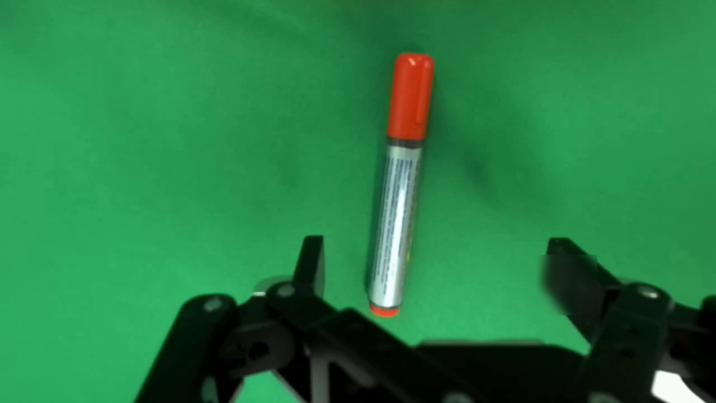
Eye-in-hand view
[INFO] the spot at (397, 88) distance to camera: 0.179 m
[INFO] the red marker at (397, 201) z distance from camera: 0.196 m
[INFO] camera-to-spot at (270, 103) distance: 0.190 m
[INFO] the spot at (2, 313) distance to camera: 0.218 m
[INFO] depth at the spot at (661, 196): 0.222 m
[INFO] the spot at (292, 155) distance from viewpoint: 0.199 m
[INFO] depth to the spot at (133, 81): 0.182 m
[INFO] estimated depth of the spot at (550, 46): 0.191 m
